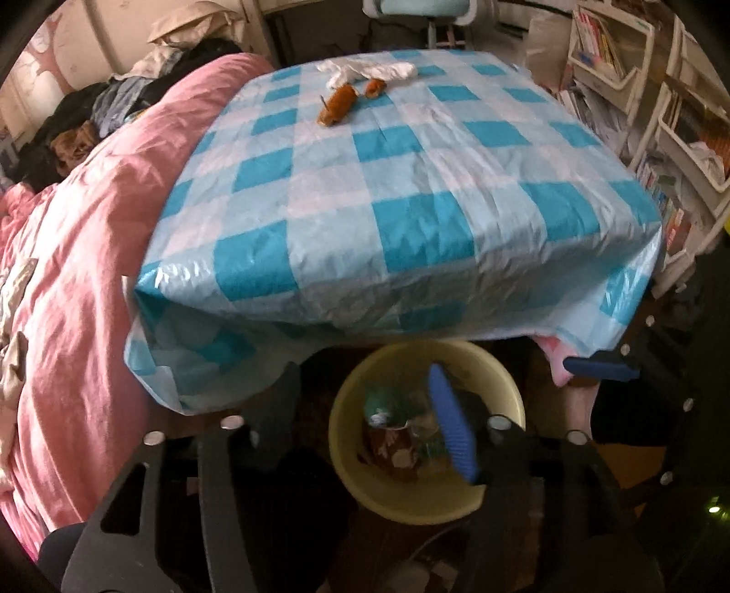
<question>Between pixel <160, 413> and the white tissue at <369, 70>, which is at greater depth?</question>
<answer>The white tissue at <369, 70>.</answer>
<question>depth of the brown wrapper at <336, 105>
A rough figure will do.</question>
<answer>25 cm.</answer>
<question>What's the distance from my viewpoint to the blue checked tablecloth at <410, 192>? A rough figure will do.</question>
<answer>18 cm.</answer>
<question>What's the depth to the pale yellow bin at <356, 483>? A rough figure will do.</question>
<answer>25 cm.</answer>
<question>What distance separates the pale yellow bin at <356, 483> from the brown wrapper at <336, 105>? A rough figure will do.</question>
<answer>40 cm.</answer>
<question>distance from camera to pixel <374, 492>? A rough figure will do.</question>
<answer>26 cm.</answer>
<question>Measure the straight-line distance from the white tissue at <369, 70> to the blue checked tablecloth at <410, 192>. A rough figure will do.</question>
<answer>28 cm.</answer>
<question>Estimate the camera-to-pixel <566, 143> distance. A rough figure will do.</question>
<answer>20 cm.</answer>
